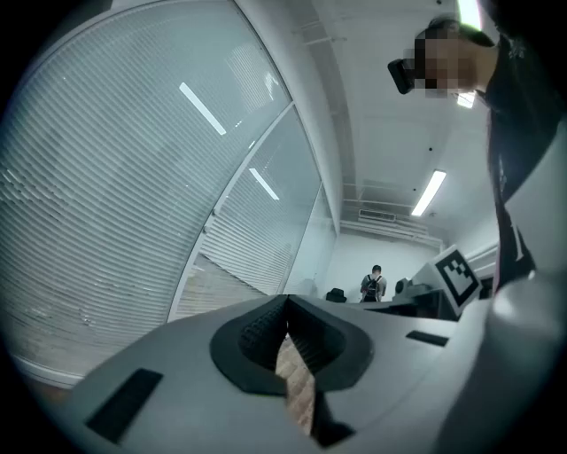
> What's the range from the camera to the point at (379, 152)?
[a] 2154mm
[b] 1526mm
[a]
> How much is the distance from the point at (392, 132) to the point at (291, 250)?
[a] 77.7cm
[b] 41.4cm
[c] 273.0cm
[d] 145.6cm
[c]
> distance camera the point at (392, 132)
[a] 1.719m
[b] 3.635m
[a]
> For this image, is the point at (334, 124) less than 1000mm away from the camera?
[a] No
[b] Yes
[a]
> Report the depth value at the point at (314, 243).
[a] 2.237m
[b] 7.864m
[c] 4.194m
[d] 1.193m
[a]
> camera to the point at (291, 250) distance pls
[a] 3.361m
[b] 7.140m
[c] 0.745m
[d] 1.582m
[d]
